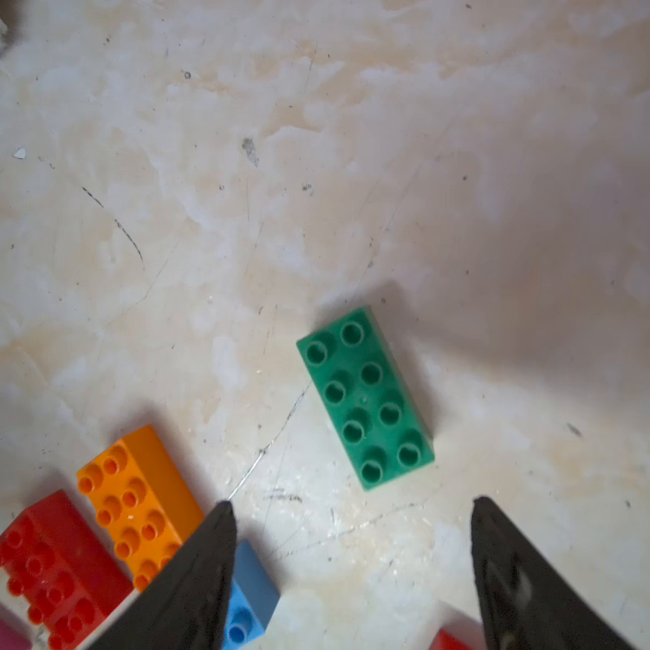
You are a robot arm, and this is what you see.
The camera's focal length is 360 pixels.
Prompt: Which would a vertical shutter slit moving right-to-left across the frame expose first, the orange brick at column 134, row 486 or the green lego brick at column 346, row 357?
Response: the green lego brick

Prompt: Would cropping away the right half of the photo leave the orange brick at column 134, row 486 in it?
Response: yes

